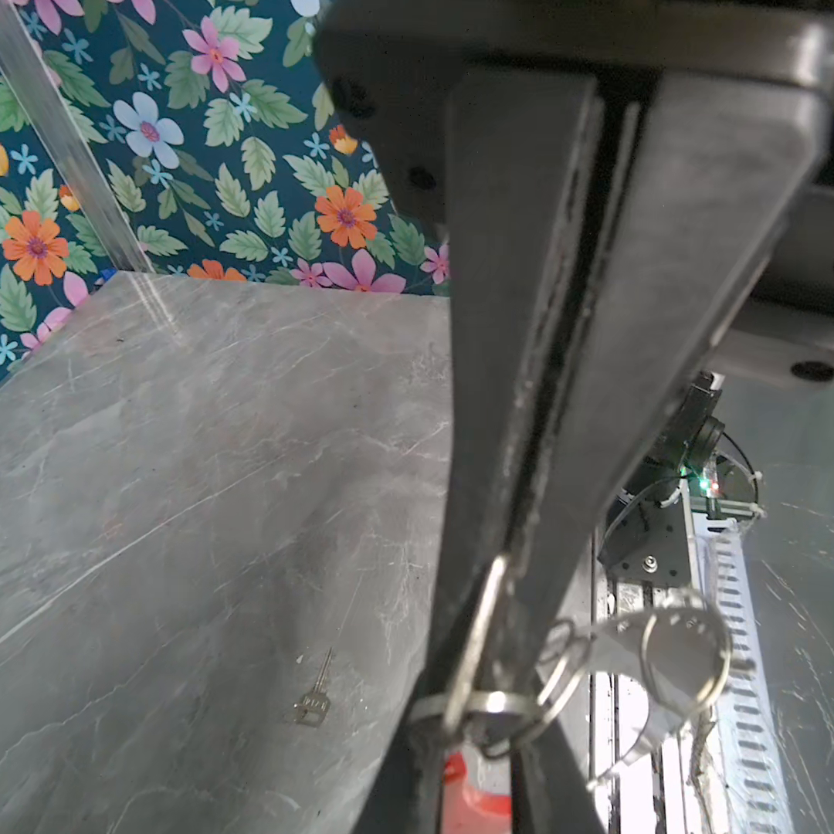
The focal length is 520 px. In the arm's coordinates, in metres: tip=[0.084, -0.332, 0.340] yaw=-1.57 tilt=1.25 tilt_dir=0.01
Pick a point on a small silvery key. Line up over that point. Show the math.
Small silvery key: at (313, 707)
Where the gripper would land: (476, 701)
Error right in the picture: about -0.136 m
Error up in the picture: about 0.096 m
Picture right, in the arm's axes = (cos(yaw), sin(yaw)) = (cos(-1.57), sin(-1.57)) = (0.001, -1.000)
Picture up, in the arm's axes = (-sin(yaw), cos(yaw)) = (1.000, 0.001)
Move = error right * picture right + error up * picture up = -0.136 * (0.001, -1.000) + 0.096 * (1.000, 0.001) = (0.096, 0.136) m
New position = tip + move = (0.084, -0.332) + (0.096, 0.136) = (0.180, -0.196) m
Distance to move = sqrt(0.096^2 + 0.136^2) = 0.166 m
Already lined up (within 0.02 m)? 0.166 >= 0.02, so no
